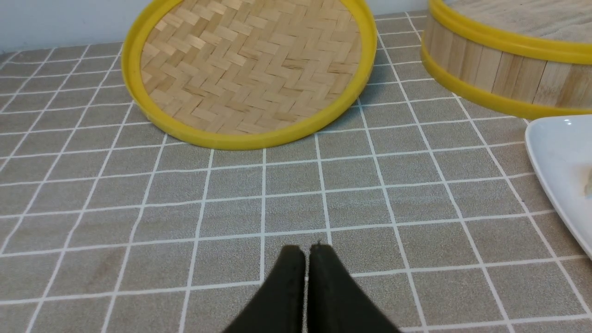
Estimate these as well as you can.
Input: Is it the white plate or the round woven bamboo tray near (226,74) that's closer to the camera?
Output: white plate
